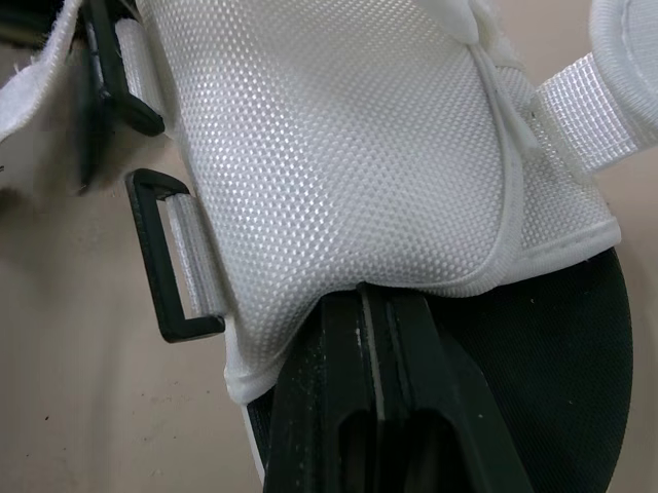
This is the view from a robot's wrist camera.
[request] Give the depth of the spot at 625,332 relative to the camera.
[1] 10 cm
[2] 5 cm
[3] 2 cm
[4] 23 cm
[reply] [1] 10 cm
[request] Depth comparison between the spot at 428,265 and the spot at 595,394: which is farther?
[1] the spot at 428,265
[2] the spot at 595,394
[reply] [2] the spot at 595,394
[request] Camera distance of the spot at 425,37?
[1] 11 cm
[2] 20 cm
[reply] [1] 11 cm
